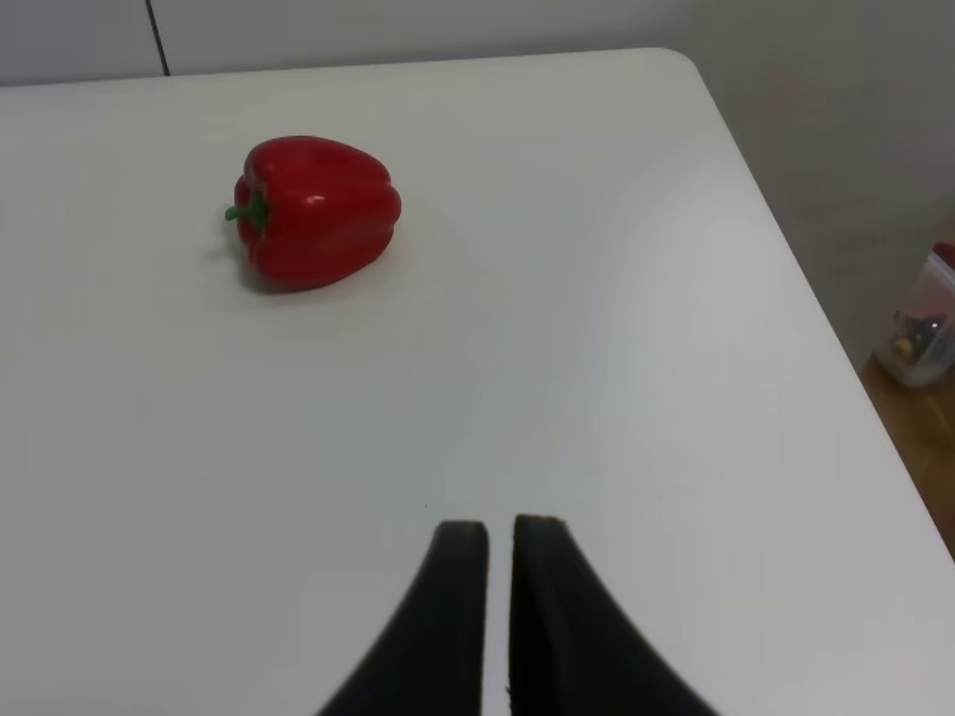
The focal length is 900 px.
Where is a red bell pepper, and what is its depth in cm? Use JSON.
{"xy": [317, 209], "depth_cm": 48.3}
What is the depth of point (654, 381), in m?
0.488
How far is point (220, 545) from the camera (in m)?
0.420
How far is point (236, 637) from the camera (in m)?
0.392
